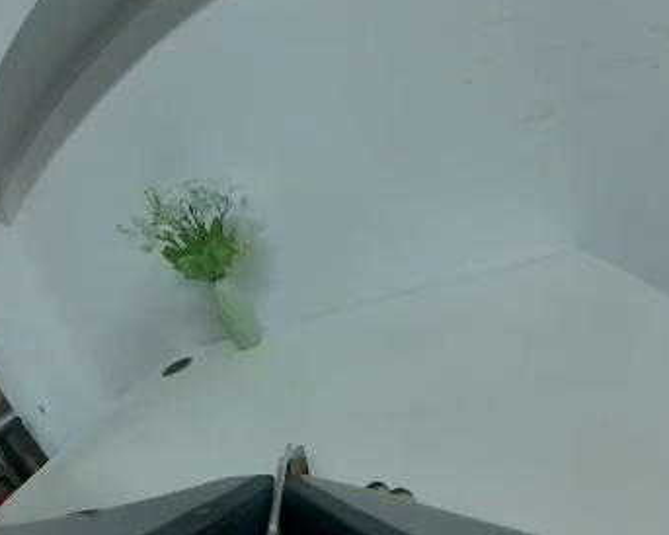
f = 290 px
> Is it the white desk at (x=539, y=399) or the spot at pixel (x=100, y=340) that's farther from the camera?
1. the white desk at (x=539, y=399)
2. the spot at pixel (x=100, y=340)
2. the spot at pixel (x=100, y=340)
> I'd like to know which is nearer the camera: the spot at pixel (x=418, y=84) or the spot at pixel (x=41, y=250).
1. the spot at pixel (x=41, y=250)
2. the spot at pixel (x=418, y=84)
2. the spot at pixel (x=418, y=84)
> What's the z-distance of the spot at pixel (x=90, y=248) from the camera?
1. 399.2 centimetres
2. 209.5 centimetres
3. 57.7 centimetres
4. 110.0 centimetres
3. 57.7 centimetres
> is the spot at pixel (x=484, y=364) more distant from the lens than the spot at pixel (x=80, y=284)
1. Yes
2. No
2. No
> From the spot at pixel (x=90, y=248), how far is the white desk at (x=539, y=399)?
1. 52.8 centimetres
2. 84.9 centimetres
2. 84.9 centimetres
